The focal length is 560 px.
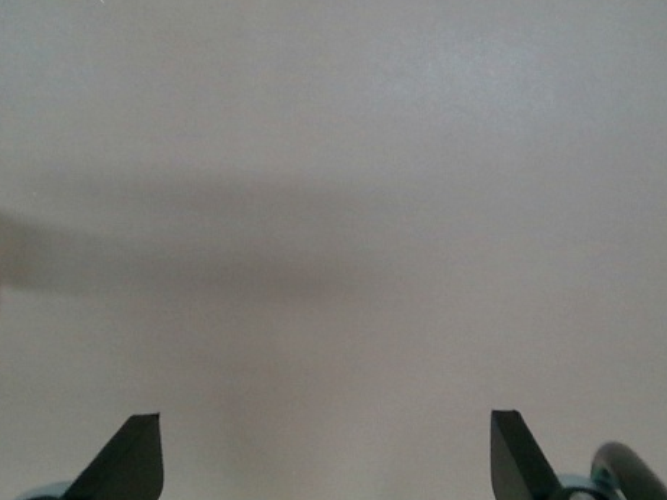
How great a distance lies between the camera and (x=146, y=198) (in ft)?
2.029

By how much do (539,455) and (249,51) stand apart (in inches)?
20.86

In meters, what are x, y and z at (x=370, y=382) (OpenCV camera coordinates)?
(0.043, 0.150, 0.647)

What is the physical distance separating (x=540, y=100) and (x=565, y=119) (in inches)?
1.28

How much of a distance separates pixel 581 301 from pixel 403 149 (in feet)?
0.843

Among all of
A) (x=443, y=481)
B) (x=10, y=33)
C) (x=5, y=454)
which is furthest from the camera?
(x=5, y=454)

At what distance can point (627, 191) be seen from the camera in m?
0.570

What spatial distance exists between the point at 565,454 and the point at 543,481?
608mm

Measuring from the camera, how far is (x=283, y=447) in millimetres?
676

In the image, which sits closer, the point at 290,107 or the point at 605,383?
the point at 290,107

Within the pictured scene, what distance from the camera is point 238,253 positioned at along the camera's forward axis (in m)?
0.624

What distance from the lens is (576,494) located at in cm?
10.8

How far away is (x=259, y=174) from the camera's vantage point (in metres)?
0.601

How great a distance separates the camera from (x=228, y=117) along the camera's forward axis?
1.935 feet

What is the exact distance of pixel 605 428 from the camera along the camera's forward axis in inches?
25.02

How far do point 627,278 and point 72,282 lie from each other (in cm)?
61.7

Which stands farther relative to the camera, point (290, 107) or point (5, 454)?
point (5, 454)

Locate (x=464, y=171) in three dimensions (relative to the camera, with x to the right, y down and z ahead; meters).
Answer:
(0.138, -0.083, 0.581)

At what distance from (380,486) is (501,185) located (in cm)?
38.2

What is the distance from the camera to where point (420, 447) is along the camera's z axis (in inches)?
26.02

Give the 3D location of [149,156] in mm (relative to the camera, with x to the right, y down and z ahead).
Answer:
(-198, -101, 607)

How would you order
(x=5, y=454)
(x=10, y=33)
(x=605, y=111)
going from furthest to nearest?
(x=5, y=454) > (x=10, y=33) > (x=605, y=111)
